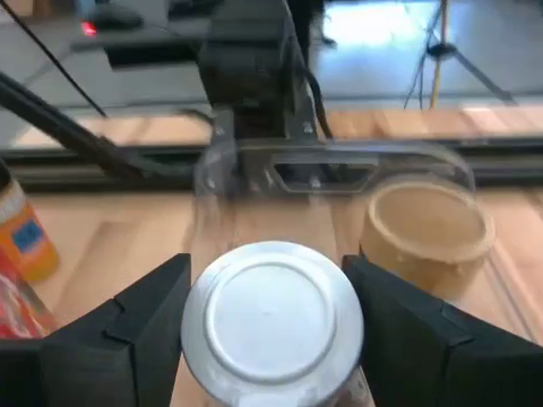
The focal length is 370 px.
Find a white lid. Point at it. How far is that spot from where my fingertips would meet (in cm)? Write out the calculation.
Where the fingertips would meet: pixel (274, 268), depth ~ 10.9 cm
White lid: pixel (272, 328), depth ~ 8.7 cm
Ahead = object depth - fingertip depth = 8.7 - 10.9 = -2.2 cm
Right of the fingertips ~ -0.3 cm
Down from the fingertips ~ 1.1 cm
Total distance = sqrt(ahead**2 + right**2 + down**2) = sqrt((-2.2)**2 + (-0.3)**2 + 1.1**2) = 2.5 cm
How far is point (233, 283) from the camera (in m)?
0.096
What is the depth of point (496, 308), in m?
0.266
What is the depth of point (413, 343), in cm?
6.8
